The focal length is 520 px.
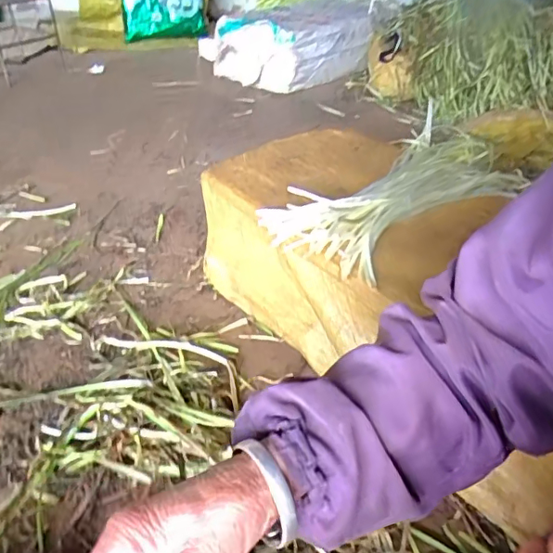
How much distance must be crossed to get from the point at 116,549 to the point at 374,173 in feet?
2.39

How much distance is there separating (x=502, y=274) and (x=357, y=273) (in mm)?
334

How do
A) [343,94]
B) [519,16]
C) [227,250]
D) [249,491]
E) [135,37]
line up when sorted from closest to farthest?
[249,491] → [227,250] → [519,16] → [343,94] → [135,37]

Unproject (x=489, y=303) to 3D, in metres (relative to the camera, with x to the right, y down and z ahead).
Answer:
(0.132, 0.017, 0.322)

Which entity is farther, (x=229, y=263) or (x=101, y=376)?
(x=229, y=263)

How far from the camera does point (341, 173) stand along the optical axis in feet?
2.77

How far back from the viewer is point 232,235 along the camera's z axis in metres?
0.80

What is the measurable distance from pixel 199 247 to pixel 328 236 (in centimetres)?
40.1

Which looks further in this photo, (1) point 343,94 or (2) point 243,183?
(1) point 343,94

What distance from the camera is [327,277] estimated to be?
641mm

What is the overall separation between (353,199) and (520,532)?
16.53 inches

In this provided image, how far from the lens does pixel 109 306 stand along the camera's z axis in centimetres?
82.9

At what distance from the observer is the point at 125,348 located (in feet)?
2.43

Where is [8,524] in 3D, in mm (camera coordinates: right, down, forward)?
(-275, 255, 532)

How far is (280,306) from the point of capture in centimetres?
76.1

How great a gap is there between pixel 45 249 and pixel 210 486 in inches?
31.42

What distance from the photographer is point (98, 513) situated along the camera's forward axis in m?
0.56

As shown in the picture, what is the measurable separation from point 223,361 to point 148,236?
366 millimetres

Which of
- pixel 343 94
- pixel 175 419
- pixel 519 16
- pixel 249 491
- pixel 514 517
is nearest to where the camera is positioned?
pixel 249 491

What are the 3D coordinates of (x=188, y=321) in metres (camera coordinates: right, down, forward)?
(-0.136, 0.070, 0.806)

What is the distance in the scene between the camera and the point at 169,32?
2.11 m

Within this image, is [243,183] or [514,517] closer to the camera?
[514,517]

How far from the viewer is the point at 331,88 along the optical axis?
1.77 m
